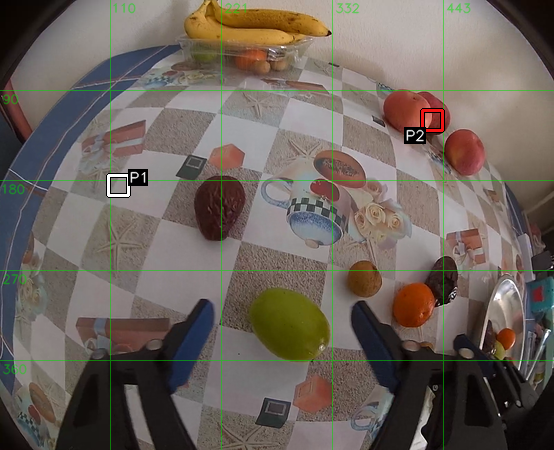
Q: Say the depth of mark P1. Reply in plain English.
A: It's 14.7 centimetres away.
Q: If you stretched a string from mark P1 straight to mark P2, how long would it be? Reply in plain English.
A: Just about 42.9 centimetres.
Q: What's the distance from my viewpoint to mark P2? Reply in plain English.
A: Maybe 23.4 centimetres.
